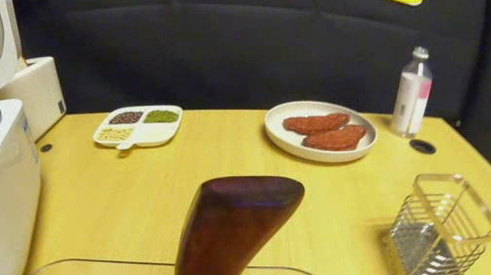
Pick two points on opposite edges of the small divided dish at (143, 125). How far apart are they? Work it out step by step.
Actual span ≈ 16.2 cm
Opposite edges: (94, 131), (179, 123)
Apparent span = √((179 − 94)² + (131 − 123)²) = 85 px
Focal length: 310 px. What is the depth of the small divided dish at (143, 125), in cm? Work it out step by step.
Distance from the camera = focal length × actual span / apparent span = 310 × 16.2 / 85 = 59.1 cm
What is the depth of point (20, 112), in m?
0.34
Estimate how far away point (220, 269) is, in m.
0.10
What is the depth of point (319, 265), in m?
0.29
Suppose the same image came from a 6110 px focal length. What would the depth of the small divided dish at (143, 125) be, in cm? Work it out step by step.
Distance from the camera = focal length × actual span / apparent span = 6110 × 16.2 / 85 = 1164.5 cm
